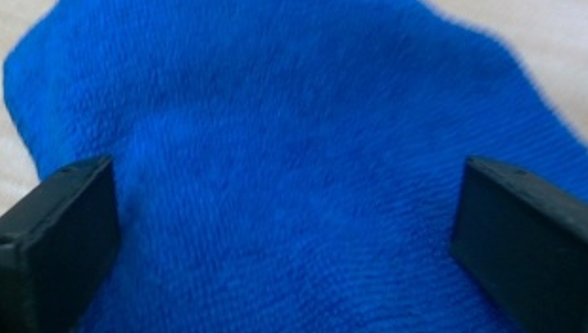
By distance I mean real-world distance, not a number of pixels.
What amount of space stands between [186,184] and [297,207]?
0.029m

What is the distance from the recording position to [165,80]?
124 mm

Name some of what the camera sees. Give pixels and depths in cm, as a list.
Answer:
- blue cloth (295, 169): 11.0 cm

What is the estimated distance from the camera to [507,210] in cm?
8.0

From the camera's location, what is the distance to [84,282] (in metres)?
0.074

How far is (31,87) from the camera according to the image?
0.132 m

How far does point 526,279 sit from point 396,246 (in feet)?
0.096

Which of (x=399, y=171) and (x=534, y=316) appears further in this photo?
(x=399, y=171)

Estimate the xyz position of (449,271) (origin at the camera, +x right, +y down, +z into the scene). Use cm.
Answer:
(3.5, 2.4, 9.8)

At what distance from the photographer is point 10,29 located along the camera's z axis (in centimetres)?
15.4

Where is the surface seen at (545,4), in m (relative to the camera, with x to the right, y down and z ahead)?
(0.094, -0.061, 0.162)

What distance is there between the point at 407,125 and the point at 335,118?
2.3cm

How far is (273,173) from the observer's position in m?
0.109

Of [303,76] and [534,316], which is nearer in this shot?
[534,316]

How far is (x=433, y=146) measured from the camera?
0.130 metres

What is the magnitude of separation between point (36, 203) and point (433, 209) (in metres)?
0.087

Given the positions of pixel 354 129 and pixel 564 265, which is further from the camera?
pixel 354 129

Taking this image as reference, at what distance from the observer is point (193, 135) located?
0.111 metres
